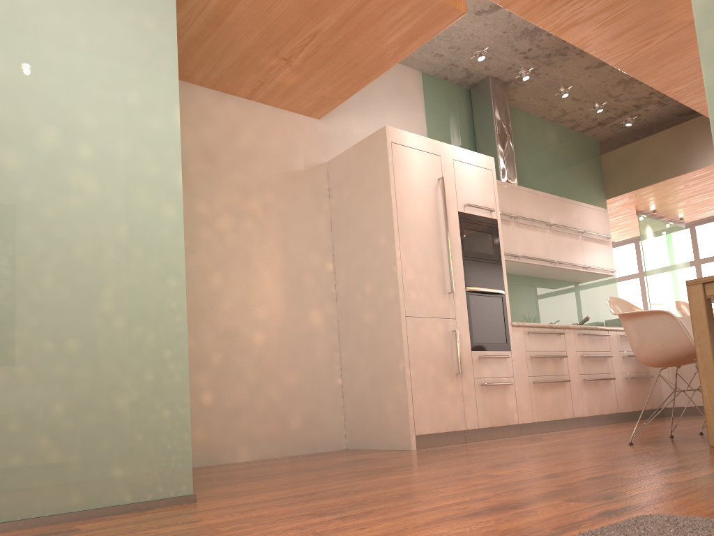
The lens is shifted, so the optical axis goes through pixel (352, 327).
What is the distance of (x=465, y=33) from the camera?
207 inches

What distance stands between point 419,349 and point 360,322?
536mm

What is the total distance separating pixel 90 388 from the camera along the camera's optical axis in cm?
210

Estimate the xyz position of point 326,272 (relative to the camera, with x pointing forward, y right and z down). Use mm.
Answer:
(4774, -200, -429)

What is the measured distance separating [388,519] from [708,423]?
6.84ft

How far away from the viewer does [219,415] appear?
4.06 meters

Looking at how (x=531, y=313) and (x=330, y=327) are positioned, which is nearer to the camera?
(x=330, y=327)

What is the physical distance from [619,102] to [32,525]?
22.6ft

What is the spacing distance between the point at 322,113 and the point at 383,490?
11.5 ft

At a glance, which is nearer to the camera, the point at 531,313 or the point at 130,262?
the point at 130,262

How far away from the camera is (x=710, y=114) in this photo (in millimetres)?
1624

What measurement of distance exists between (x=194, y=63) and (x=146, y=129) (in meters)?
1.98

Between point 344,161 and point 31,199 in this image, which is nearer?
point 31,199

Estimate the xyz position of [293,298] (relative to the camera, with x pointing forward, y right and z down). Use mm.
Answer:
(4548, -438, -218)

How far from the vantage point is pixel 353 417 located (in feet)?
15.0

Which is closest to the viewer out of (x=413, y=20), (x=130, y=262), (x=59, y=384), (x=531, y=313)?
(x=59, y=384)

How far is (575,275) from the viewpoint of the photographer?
6.49 metres

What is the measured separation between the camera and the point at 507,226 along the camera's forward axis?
5617 mm

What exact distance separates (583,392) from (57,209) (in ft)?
15.0

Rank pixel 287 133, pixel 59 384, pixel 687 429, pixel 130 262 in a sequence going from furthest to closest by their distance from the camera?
pixel 287 133 > pixel 687 429 > pixel 130 262 > pixel 59 384

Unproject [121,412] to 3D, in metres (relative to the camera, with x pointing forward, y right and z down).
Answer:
(2.15, -0.81, 0.29)

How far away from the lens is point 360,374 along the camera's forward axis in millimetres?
4538

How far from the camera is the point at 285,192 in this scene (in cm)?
465
